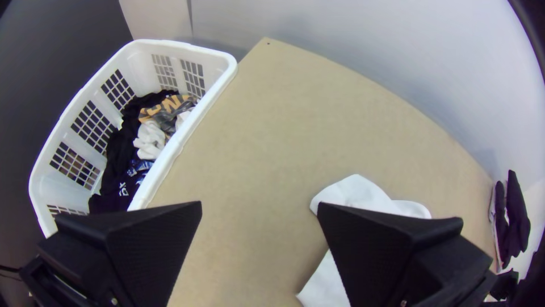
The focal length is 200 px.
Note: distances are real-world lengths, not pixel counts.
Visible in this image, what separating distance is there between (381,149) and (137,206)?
42.5cm

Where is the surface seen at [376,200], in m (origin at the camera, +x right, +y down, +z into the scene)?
(0.184, 0.068, 0.263)

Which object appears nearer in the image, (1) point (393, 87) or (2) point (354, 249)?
(2) point (354, 249)

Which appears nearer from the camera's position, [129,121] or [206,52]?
[206,52]

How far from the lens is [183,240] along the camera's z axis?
0.269 ft

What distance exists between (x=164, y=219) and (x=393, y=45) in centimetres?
60.9

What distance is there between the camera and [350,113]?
347 mm

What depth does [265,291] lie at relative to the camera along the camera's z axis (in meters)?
0.217

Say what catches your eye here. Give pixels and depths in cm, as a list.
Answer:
- shirt (351, 193): 27.9 cm
- white basket (227, 62): 37.5 cm

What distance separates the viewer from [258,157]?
0.298 metres

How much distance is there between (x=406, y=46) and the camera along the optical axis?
35.4cm

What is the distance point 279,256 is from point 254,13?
0.651m

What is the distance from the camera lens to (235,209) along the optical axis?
0.864ft

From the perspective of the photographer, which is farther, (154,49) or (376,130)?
(154,49)

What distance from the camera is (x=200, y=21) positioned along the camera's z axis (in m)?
0.607

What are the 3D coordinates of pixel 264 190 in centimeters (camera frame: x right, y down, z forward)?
(0.8, 4.8, 27.7)

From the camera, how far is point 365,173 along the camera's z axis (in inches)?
11.61

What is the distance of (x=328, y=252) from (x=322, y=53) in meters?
0.554
